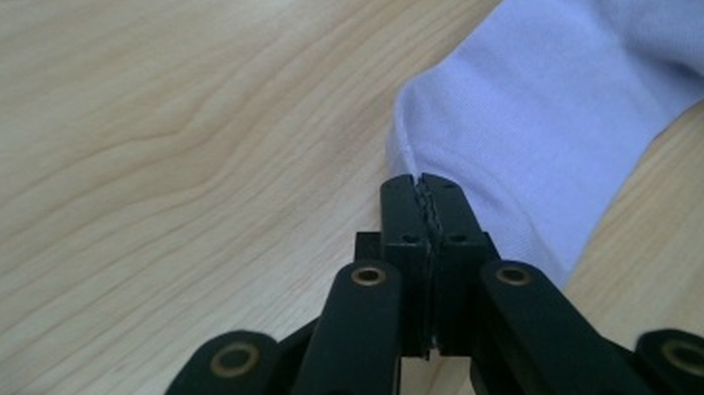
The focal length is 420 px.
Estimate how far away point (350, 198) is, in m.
0.147
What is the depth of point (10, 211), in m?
0.138
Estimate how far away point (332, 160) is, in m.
0.153
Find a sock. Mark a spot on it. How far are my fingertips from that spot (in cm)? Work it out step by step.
Where the fingertips would meet: at (409, 213), depth: about 11.4 cm
Sock: at (614, 37), depth: about 17.3 cm
Forward = object depth - fingertip depth = 17.3 - 11.4 = 5.9 cm
Right of the fingertips: about 9.1 cm
Down from the fingertips: about -7.0 cm
Straight-line distance = sqrt(forward^2 + right^2 + down^2) = sqrt(5.9^2 + 9.1^2 + (-7.0)^2) = 12.9 cm
